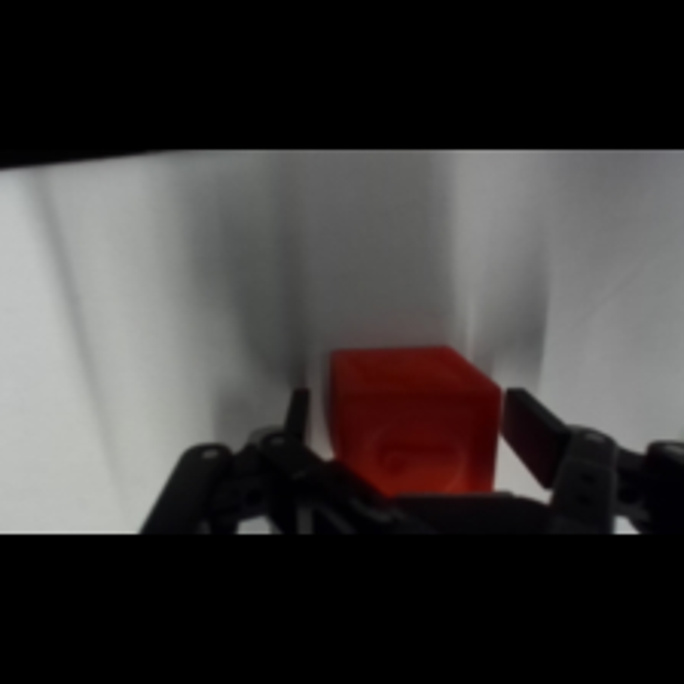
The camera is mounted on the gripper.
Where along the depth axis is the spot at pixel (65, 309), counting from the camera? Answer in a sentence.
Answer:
The camera's distance to the spot at pixel (65, 309) comes out to 157 mm.
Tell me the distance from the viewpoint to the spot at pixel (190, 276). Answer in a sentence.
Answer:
The z-distance from the camera to the spot at pixel (190, 276) is 156 mm.
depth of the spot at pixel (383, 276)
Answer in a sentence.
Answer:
The estimated depth of the spot at pixel (383, 276) from the camera is 159 mm.
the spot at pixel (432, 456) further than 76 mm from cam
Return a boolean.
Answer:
true
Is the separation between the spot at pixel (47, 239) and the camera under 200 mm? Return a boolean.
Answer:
true
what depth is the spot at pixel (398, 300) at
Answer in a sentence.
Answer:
The z-distance from the camera to the spot at pixel (398, 300) is 162 mm.
